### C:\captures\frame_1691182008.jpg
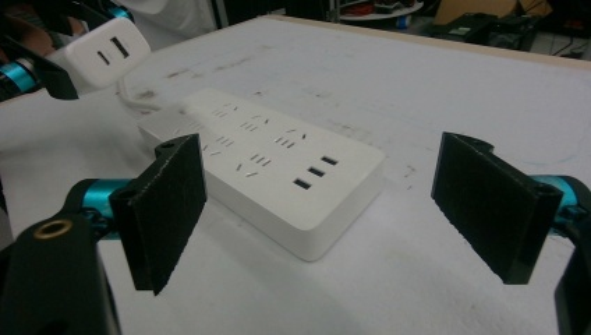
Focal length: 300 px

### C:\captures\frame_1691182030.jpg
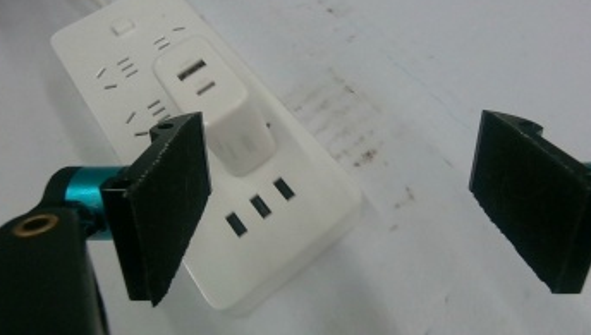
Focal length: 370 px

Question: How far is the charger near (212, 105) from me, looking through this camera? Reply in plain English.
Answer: 14.6 centimeters.

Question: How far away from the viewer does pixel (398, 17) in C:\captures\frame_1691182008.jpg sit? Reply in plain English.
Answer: I'd say 283.7 centimeters.

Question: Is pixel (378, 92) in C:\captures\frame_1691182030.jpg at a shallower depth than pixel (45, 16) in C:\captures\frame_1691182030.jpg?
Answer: Yes

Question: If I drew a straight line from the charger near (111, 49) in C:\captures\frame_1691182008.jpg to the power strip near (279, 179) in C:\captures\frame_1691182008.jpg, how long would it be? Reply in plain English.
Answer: Around 12.6 centimeters.

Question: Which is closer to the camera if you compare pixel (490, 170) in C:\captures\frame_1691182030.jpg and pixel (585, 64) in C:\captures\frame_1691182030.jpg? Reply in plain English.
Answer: Pixel (490, 170) in C:\captures\frame_1691182030.jpg is nearer the lens.

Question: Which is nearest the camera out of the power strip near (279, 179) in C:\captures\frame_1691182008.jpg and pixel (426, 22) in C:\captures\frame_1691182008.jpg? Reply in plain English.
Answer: Pretty sure it's the power strip near (279, 179) in C:\captures\frame_1691182008.jpg.

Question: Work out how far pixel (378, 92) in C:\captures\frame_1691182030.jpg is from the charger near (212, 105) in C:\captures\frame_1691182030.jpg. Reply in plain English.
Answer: About 12.9 centimeters.

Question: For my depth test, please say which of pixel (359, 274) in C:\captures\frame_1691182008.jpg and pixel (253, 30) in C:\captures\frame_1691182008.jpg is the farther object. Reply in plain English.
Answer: The farther one is pixel (253, 30) in C:\captures\frame_1691182008.jpg.

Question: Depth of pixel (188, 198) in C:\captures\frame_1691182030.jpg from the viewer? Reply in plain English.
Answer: Around 9.8 centimeters.

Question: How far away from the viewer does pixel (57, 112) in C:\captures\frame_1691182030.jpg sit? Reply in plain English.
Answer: The camera is 25.5 centimeters from pixel (57, 112) in C:\captures\frame_1691182030.jpg.

